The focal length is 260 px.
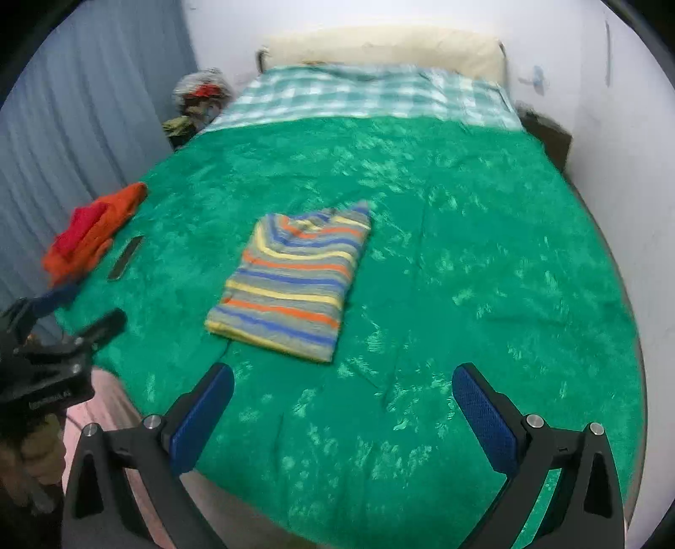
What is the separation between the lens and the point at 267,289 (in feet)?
1.140

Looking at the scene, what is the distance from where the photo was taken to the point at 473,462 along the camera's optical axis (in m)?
0.194

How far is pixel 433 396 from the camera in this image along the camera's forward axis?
25.1cm

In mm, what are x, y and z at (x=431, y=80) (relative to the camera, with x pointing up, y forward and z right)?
(1109, 1005, 479)

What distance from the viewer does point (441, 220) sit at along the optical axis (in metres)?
0.424

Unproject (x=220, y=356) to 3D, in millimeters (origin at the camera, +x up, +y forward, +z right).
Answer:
(-96, 314, -166)

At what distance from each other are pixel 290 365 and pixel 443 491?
0.228m

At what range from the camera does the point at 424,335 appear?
0.971 ft

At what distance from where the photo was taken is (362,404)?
25.7cm

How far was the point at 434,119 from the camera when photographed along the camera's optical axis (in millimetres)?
836

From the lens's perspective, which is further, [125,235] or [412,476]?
[125,235]

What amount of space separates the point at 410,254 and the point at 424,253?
22 mm

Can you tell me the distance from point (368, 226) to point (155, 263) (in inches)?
18.57

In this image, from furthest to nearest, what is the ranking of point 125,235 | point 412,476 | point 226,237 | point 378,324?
point 125,235 → point 226,237 → point 378,324 → point 412,476

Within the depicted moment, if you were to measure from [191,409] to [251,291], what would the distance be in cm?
29.1

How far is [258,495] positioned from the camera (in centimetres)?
19.9

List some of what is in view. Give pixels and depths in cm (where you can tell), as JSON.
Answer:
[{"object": "orange clothes", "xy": [95, 232]}, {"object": "striped shirt", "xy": [291, 278], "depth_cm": 35.4}]
